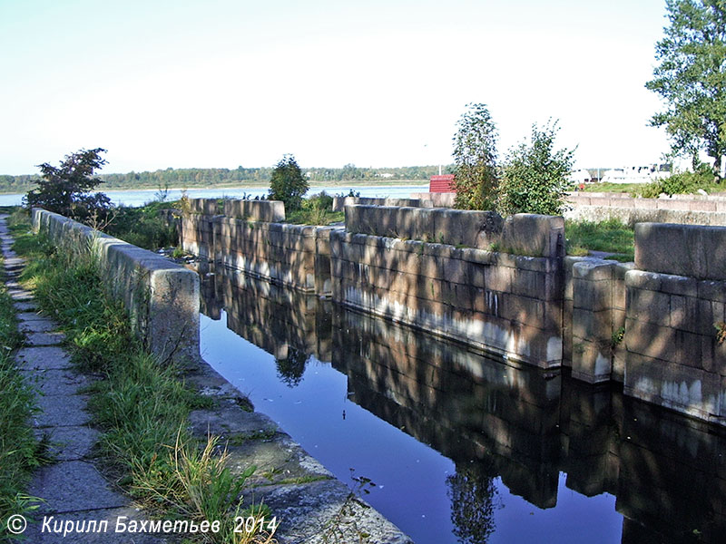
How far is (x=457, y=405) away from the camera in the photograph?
8.30 m

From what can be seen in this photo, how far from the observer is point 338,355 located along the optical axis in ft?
36.1

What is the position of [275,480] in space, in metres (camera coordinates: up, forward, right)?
(-1.27, 4.25, -0.53)

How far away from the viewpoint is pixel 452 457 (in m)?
6.79

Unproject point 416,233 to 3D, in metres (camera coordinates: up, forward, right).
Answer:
(0.69, 12.35, 0.94)

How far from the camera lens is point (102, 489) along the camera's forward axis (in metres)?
3.96

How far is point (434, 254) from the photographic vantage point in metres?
11.5

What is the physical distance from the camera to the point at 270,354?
438 inches

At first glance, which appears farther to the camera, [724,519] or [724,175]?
[724,175]

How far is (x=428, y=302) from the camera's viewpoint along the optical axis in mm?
11688

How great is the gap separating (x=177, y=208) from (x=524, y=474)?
22.9m

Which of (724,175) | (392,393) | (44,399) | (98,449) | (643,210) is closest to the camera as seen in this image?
(98,449)

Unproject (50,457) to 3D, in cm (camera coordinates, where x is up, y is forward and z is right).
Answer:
(-114, 429, -193)

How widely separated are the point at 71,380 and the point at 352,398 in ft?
12.3

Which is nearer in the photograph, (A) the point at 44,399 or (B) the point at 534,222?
(A) the point at 44,399

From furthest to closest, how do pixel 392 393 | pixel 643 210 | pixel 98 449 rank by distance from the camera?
pixel 643 210 → pixel 392 393 → pixel 98 449

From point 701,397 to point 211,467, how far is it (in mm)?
5396

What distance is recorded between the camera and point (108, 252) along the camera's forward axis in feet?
28.8

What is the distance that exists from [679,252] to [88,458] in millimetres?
6177

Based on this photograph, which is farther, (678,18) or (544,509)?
(678,18)

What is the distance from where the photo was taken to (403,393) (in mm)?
8914

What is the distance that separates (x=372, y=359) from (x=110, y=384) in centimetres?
544

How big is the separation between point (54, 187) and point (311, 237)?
11.3 m
